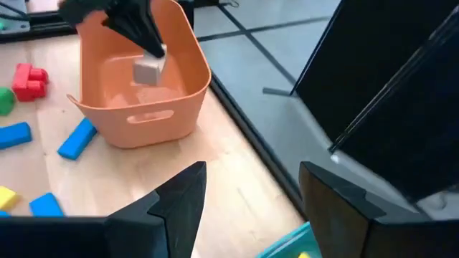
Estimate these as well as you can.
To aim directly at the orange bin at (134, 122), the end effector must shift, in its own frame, down.
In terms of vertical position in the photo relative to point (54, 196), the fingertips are further up.
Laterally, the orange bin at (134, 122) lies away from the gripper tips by 5.6 inches left.
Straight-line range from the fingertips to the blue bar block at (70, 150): 13.4 inches.
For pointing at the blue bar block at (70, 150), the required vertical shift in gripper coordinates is down.
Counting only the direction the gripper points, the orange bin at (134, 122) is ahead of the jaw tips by 7.9 inches.
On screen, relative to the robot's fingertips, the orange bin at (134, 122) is higher.
